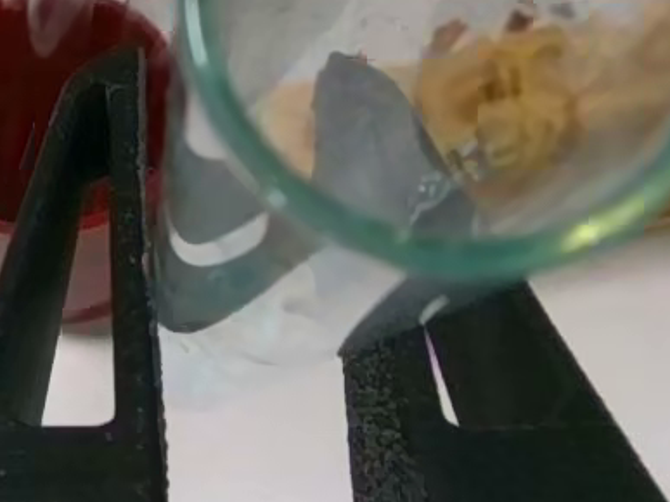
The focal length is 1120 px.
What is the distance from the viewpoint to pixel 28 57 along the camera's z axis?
33.2cm

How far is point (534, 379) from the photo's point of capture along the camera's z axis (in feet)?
0.305

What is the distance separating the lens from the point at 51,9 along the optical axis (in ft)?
1.045

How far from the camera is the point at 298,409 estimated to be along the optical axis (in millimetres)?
378

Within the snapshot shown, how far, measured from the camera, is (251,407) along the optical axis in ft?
1.235

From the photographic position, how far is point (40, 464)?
0.079m
